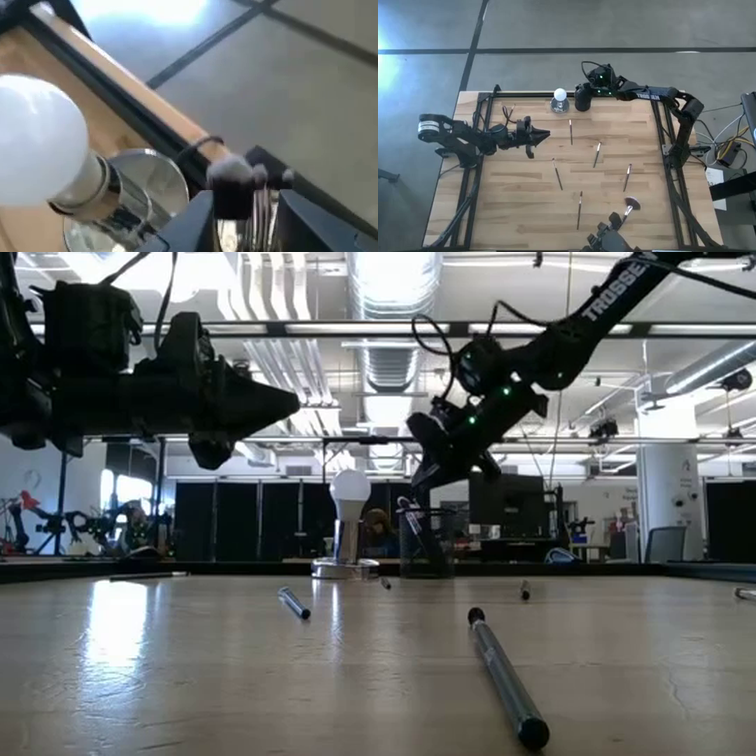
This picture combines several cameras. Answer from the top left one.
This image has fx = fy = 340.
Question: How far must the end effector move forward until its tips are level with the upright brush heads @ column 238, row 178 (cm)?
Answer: 1.7cm

